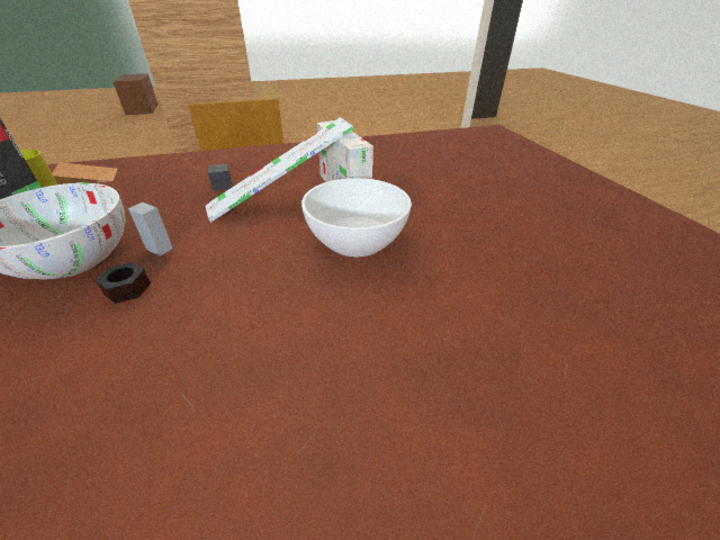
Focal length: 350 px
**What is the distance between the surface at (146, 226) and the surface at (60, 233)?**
131 millimeters.

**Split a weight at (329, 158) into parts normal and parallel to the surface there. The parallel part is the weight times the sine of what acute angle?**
90 deg.

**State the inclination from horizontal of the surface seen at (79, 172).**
15 deg.

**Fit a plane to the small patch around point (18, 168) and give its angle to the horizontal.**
90 deg.

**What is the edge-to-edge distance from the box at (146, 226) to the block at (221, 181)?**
151 millimeters.

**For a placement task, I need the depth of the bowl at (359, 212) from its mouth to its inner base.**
47 millimeters.

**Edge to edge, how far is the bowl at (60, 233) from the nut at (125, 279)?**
19 millimeters.

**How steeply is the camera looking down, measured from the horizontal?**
38 deg.

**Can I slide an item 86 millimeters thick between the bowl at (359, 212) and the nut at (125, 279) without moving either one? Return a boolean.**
True

